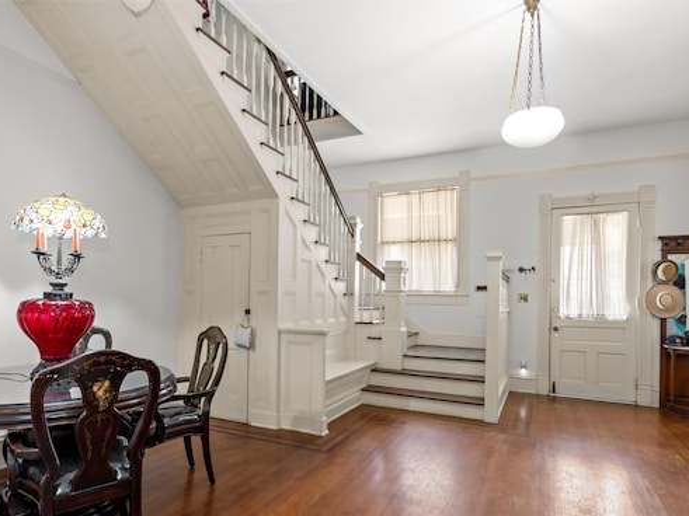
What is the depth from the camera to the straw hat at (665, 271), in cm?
500.4
